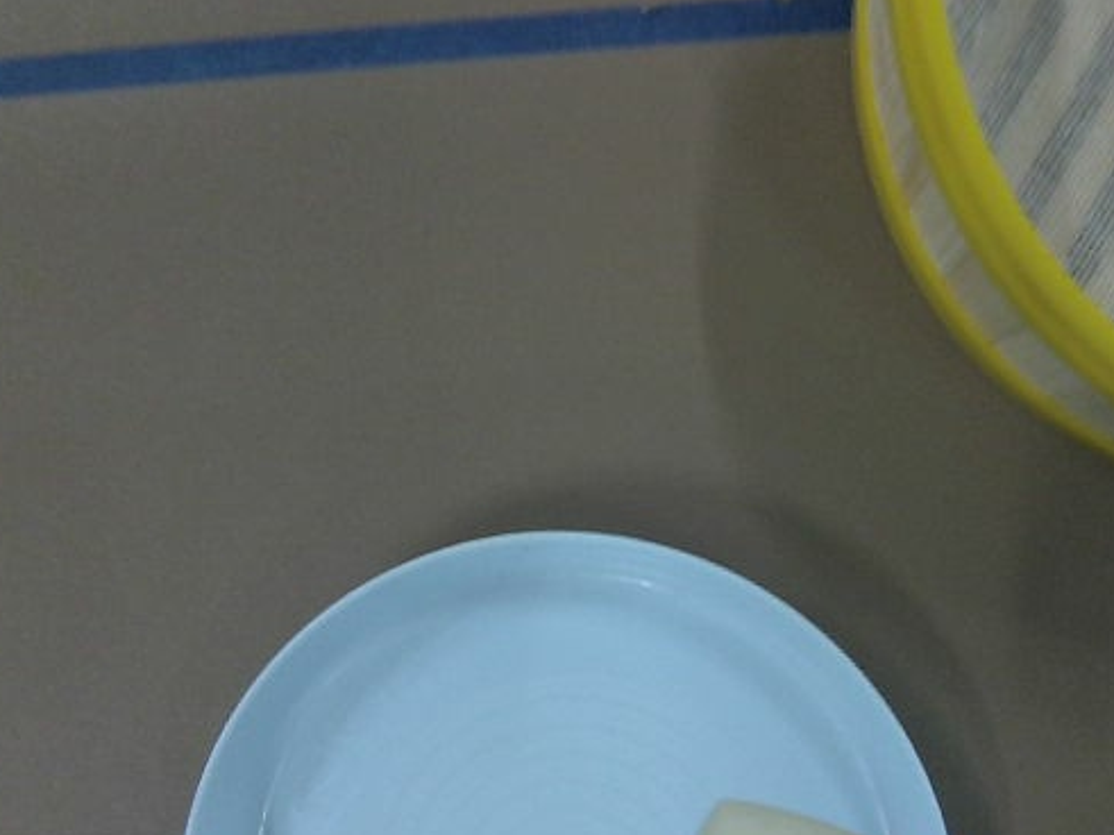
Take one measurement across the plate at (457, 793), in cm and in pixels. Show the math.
Real span: about 17.2 cm
Opposite edges: (198, 789), (931, 789)
Span in pixels = 931 - 198 = 733 px
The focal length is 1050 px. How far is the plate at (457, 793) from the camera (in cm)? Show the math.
Distance = focal length * real span / span in pixels = 1050 * 17.2 / 733 = 24.6 cm
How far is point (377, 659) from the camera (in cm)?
26.1
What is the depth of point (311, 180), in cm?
26.5
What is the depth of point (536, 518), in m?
0.266
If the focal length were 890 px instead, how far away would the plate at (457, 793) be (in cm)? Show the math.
Distance = focal length * real span / span in pixels = 890 * 17.2 / 733 = 20.9 cm
